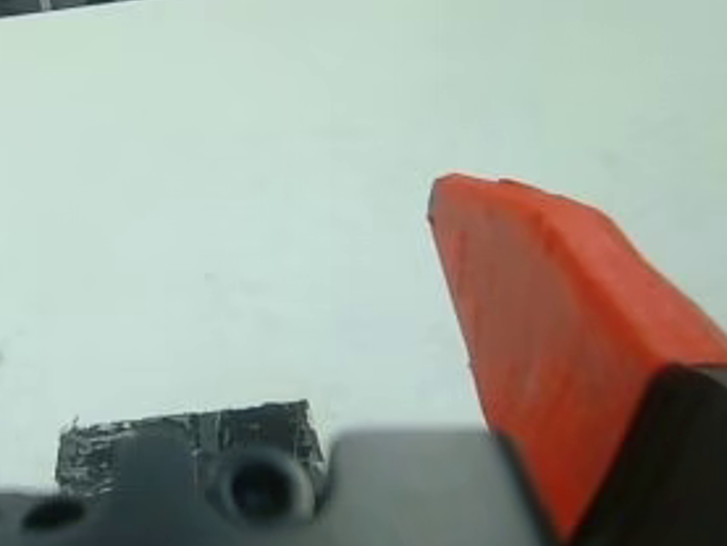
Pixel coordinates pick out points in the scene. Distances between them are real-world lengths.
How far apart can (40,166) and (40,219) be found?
2.26 inches

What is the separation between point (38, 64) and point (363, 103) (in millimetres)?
236

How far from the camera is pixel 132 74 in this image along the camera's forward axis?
1.523 ft

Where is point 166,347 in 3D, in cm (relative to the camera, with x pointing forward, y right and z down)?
(22.9, -5.7, 2.2)

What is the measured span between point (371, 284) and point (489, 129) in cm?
13.9

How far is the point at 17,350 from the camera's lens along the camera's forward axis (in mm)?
224

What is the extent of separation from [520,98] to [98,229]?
0.713ft

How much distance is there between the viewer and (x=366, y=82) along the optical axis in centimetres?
43.2

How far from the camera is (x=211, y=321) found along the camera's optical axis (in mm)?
241

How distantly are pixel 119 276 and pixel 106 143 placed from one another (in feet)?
0.427

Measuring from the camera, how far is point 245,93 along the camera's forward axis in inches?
16.73

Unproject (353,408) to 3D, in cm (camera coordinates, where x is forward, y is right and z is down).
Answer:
(21.0, -0.3, 3.5)

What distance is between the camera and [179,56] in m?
0.490

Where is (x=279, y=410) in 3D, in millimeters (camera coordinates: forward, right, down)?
(172, -18, 30)

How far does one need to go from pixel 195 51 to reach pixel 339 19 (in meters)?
0.108

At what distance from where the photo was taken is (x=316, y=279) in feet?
0.865

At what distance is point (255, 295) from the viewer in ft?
0.835

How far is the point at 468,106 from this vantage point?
15.63 inches
